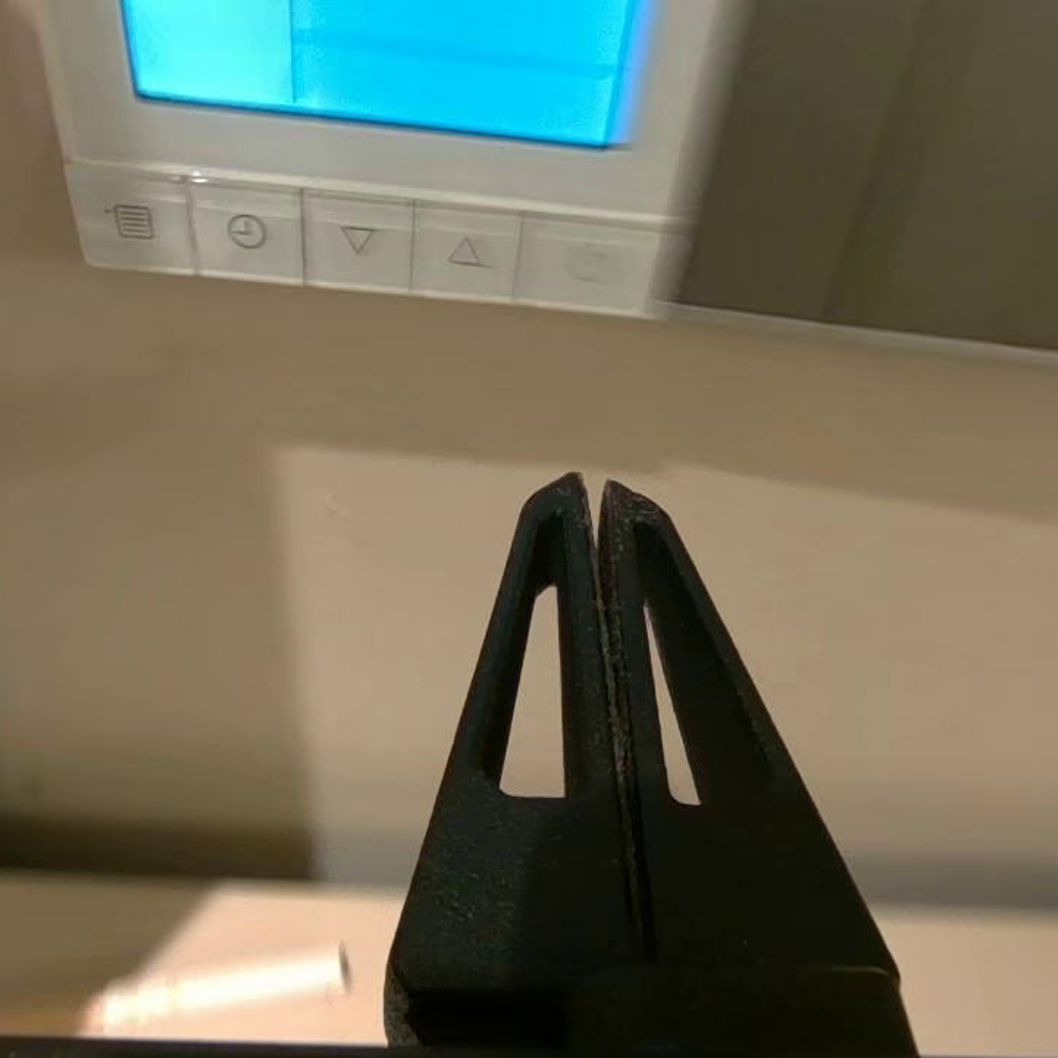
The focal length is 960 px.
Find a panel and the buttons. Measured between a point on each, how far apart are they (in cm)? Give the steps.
Panel: pixel (373, 155), depth: about 12.9 cm
Buttons: pixel (359, 241), depth: about 13.7 cm
Difference across the image: about 1.0 cm
Depth difference = 13.7 - 12.9 = 0.8 cm
Total distance = sqrt(difference across the image^2 + depth difference^2) = sqrt(1.0^2 + 0.8^2) = 1.3 cm
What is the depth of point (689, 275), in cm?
14.4
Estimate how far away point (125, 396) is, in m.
0.175
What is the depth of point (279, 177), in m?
0.131
